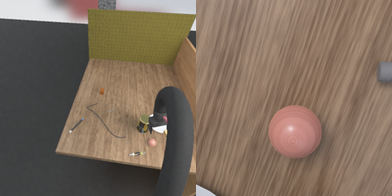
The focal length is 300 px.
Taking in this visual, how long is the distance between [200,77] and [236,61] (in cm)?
3.7

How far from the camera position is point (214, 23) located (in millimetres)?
248

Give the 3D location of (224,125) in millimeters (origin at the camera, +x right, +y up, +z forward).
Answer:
(-63, -25, 268)

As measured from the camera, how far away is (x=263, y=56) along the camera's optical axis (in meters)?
0.251

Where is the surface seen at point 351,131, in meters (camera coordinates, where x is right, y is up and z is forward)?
(0.049, -0.029, 0.260)

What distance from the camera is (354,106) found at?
0.255 metres

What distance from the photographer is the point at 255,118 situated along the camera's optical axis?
0.866ft

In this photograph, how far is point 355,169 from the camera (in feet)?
0.879

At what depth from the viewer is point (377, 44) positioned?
242mm

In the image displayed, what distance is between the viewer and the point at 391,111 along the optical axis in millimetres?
254

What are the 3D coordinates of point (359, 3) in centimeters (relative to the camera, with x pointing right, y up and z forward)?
(5.0, 7.3, 23.6)

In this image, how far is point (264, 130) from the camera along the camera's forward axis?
26.6 cm

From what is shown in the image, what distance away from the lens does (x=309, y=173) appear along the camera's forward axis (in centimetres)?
27.2
